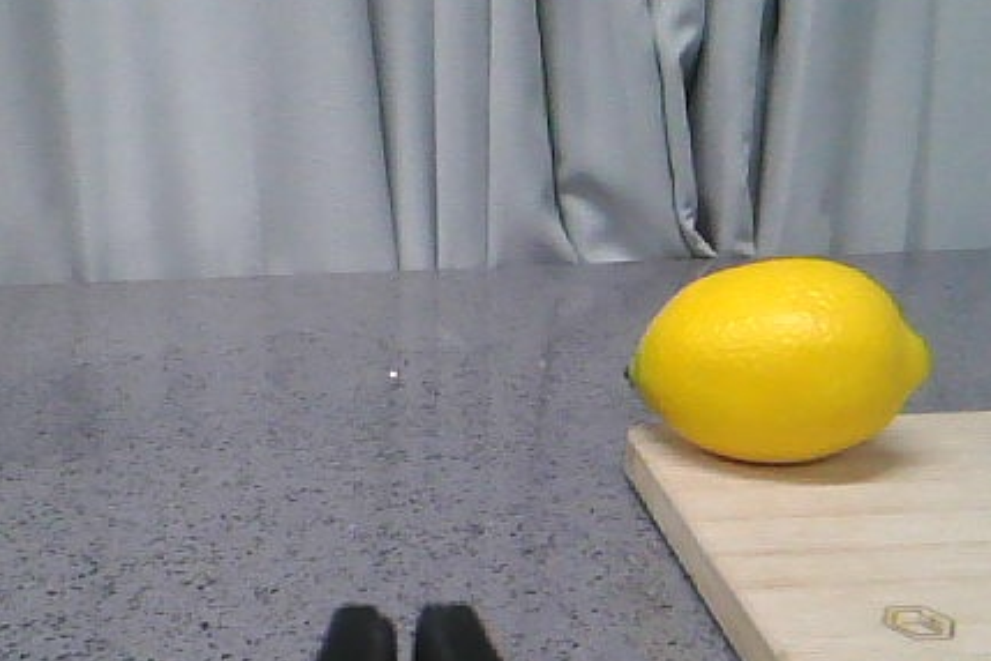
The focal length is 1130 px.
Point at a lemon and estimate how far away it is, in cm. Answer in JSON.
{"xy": [779, 361], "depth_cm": 34.4}
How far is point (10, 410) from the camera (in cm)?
49.3
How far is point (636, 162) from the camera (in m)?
0.705
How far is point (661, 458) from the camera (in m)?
0.383
